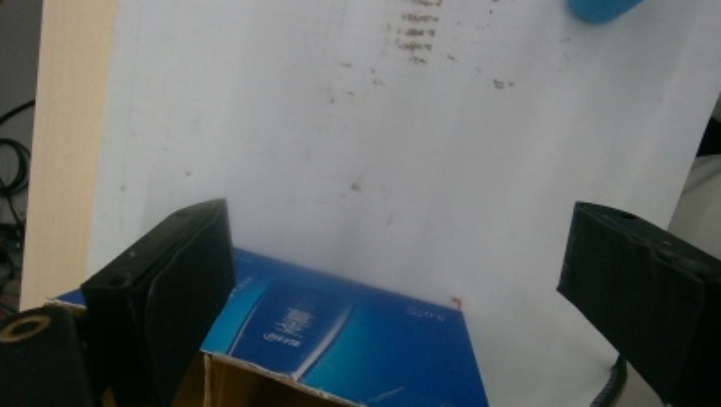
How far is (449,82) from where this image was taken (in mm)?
315

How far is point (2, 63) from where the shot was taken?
1.102 m

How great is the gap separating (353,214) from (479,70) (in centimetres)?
15.8

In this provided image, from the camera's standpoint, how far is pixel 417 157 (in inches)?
12.86

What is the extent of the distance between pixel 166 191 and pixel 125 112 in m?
0.081

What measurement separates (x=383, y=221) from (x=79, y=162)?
30.8 centimetres

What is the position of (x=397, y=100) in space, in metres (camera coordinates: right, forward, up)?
(0.031, 0.322, 0.086)

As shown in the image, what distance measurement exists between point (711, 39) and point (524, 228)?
194 millimetres

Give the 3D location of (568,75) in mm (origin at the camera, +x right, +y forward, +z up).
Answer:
(164, 304, 101)

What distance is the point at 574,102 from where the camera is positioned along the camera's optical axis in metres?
0.306

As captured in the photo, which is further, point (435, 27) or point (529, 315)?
point (529, 315)

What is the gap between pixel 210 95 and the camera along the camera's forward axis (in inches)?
13.45

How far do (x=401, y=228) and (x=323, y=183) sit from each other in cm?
7.9

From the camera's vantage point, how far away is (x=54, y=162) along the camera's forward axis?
386mm

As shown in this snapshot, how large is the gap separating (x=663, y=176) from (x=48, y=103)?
55.9 centimetres

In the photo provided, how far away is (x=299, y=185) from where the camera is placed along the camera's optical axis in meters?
0.343

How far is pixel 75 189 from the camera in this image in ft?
1.265

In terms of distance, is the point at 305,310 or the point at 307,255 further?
the point at 307,255

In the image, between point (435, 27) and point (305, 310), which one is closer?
point (305, 310)

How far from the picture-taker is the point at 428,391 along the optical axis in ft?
0.706

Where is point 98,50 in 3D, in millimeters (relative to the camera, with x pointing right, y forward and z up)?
(-245, 358, 143)
